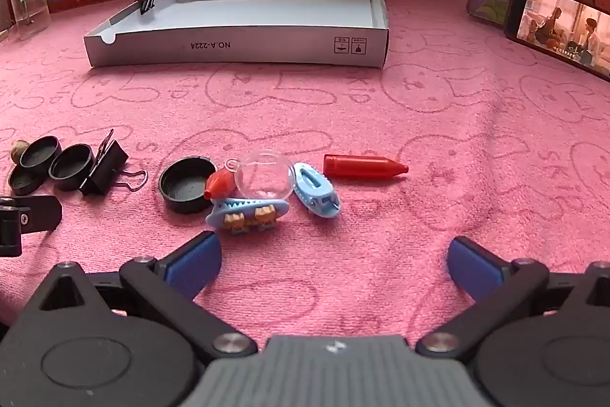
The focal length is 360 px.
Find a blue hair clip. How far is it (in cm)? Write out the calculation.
Pixel: (313, 188)
Edge pixels: (302, 203), (327, 178)
Apparent span = sqrt((327 - 302)**2 + (203 - 178)**2) = 35 px
Real span ~ 1.7 cm
Depth = focal length * real span / apparent span = 360 * 1.7 / 35 = 17.5 cm
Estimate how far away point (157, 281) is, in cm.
7.5
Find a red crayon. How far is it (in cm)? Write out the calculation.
Pixel: (364, 167)
Edge pixels: (323, 165), (408, 169)
Apparent span = sqrt((408 - 323)**2 + (169 - 165)**2) = 85 px
Real span ~ 4.6 cm
Depth = focal length * real span / apparent span = 360 * 4.6 / 85 = 19.5 cm
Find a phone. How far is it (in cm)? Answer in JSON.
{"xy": [543, 19], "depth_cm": 36.0}
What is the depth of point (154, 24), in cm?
39.0
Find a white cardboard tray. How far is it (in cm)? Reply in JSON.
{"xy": [244, 30], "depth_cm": 27.9}
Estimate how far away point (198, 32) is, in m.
0.279
